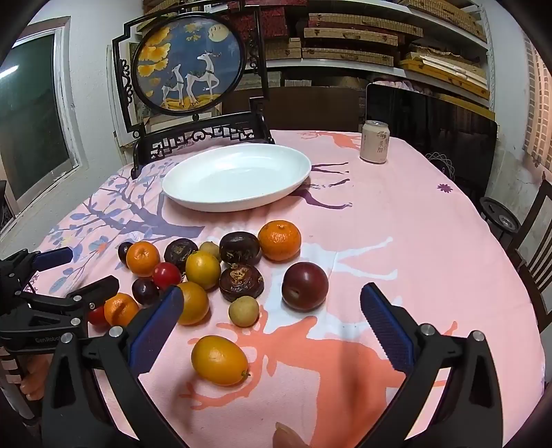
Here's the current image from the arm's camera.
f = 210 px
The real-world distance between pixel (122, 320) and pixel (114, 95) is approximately 1.520 m.
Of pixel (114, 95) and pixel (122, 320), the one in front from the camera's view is pixel (122, 320).
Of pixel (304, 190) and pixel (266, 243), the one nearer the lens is pixel (266, 243).
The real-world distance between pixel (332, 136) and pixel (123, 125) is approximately 1.381 m.
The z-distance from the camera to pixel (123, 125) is 1.079 m.
